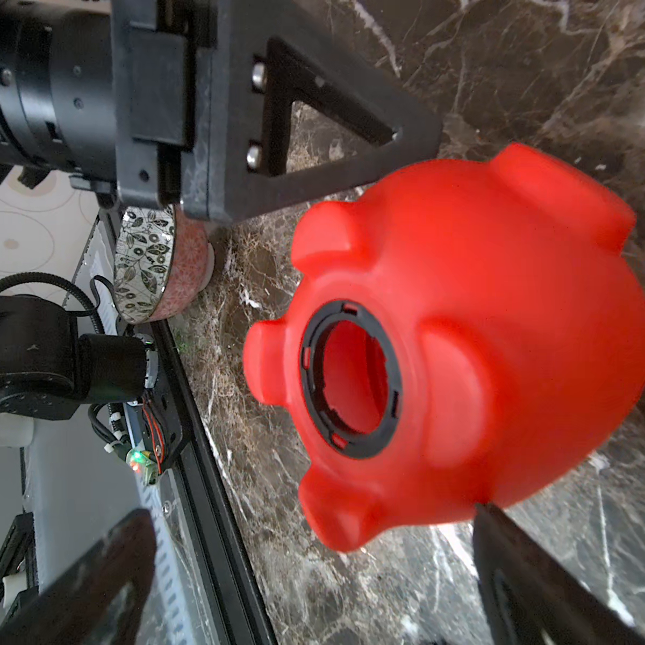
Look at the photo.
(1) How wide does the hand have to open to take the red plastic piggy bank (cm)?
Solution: 11.3 centimeters
